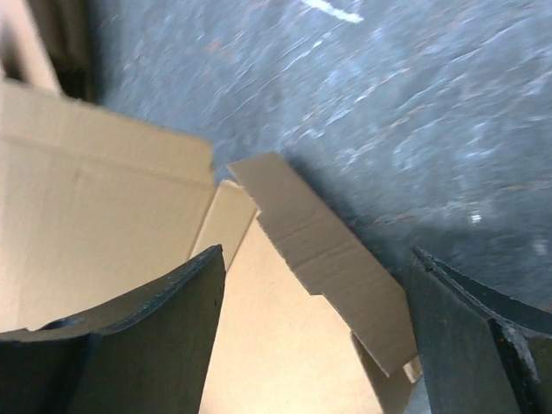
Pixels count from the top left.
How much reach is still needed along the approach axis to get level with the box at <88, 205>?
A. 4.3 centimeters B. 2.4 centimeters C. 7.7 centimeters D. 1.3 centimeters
A. 4.3 centimeters
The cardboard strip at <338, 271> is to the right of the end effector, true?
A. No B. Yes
B. Yes
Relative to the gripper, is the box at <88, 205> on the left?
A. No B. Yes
B. Yes
